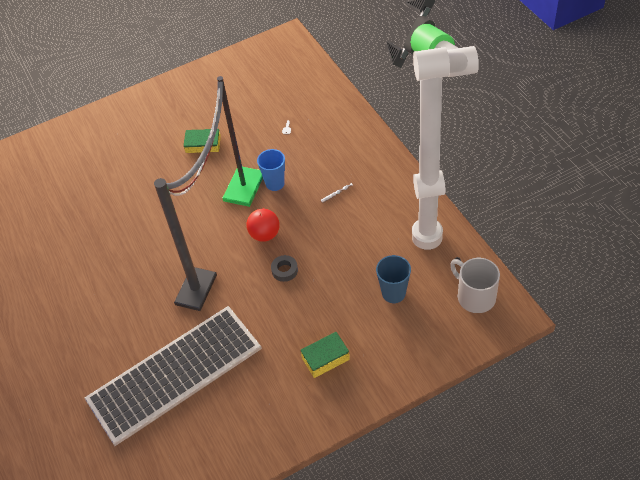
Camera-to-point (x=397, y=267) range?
Roughly 1.91 m from the viewpoint.
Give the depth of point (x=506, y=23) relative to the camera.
It's roughly 3.82 m from the lens.
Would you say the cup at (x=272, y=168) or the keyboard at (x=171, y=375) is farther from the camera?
I think the cup.
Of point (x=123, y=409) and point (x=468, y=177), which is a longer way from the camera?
The more distant is point (x=468, y=177).
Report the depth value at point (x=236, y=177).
Estimated at 2.16 m.
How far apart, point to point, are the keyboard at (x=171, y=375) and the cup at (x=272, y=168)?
About 0.58 m apart.
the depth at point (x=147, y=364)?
Depth: 1.86 m.
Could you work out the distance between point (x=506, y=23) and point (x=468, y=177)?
It comes to 0.89 m.
